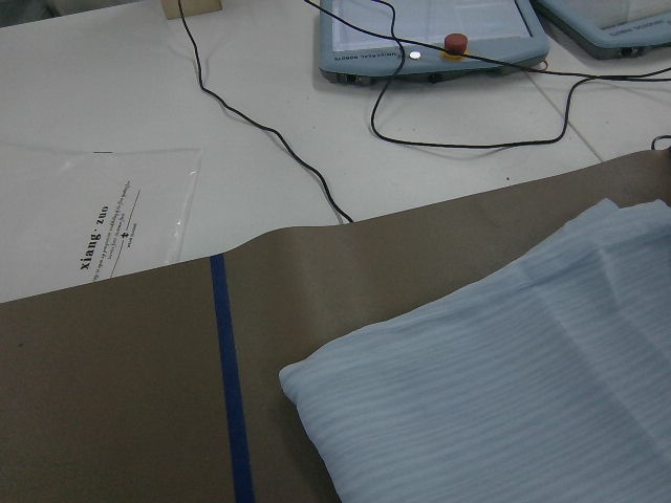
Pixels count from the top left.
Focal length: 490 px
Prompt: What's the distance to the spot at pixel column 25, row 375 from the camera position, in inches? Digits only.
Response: 12.0

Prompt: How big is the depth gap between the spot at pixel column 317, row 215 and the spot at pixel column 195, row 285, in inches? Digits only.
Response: 6.8

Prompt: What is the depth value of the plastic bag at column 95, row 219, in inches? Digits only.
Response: 20.6

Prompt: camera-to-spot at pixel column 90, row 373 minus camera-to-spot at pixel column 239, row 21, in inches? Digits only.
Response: -18.5

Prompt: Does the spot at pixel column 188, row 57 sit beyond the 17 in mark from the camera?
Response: yes

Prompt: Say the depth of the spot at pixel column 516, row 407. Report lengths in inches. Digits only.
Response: 10.8

